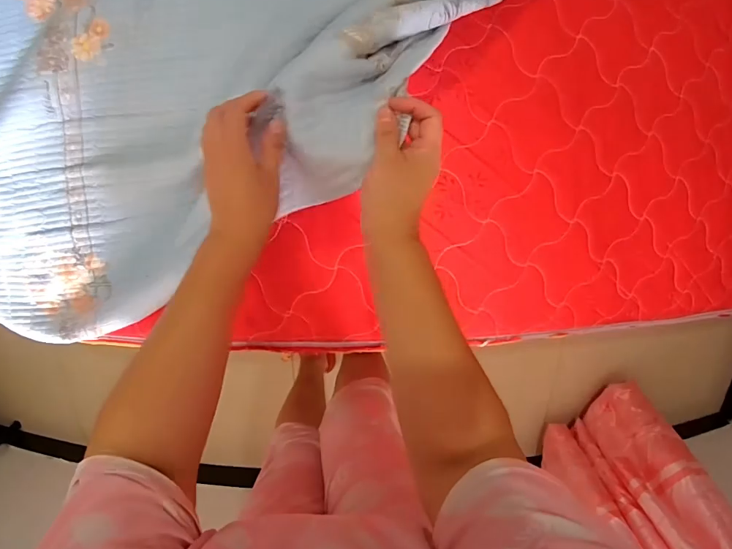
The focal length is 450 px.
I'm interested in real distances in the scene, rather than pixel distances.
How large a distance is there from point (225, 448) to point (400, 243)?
1.219 m

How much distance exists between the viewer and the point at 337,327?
0.745m

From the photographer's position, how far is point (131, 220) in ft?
2.193

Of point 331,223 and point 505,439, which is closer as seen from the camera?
point 505,439

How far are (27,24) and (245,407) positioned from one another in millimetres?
1160

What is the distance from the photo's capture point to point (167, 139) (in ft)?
2.056

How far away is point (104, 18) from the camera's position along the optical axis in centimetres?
53.2

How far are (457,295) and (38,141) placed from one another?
77.7 cm

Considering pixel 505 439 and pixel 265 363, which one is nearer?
pixel 505 439

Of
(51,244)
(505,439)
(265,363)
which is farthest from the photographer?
(265,363)

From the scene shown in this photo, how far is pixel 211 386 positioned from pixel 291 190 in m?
0.237

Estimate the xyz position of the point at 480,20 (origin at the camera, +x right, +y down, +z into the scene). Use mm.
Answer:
(180, -389, 597)

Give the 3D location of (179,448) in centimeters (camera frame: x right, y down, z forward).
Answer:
(-15.1, 14.6, 32.8)

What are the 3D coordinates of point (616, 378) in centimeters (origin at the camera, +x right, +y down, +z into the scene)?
(83.5, 35.9, 130.8)

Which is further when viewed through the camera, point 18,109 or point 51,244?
point 51,244

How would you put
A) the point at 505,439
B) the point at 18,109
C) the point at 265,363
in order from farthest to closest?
the point at 265,363
the point at 18,109
the point at 505,439

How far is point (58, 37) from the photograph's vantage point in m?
0.518

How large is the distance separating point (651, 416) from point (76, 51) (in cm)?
161.5

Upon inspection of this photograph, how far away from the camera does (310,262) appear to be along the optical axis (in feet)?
2.286

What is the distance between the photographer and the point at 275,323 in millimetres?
741

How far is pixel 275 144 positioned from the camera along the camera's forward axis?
391 millimetres

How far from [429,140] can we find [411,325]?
0.160 metres

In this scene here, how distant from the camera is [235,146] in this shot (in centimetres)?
37.0
